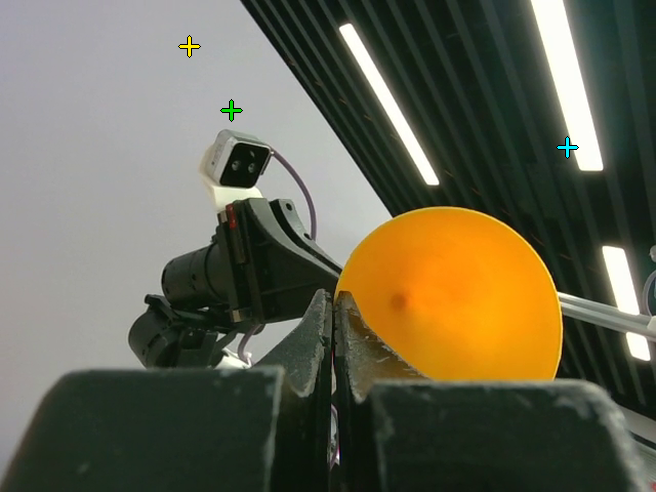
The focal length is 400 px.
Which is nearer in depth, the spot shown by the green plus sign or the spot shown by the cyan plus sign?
the spot shown by the green plus sign
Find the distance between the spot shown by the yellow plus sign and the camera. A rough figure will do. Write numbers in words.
seven hundred seven millimetres
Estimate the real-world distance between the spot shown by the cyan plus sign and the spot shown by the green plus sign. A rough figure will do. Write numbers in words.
one thousand eight hundred thirty-two millimetres
